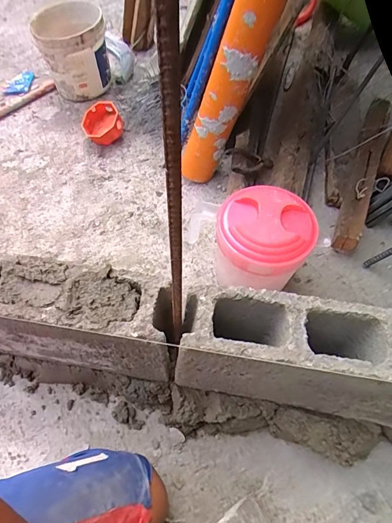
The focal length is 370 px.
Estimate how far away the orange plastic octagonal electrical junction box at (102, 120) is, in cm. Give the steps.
Opposite edges: (103, 100), (103, 145)
Actual span ≈ 12.2 cm
Apparent span = 145 - 100 = 45 px
Distance = focal length × actual span / apparent span = 370 × 12.2 / 45 = 100.3 cm
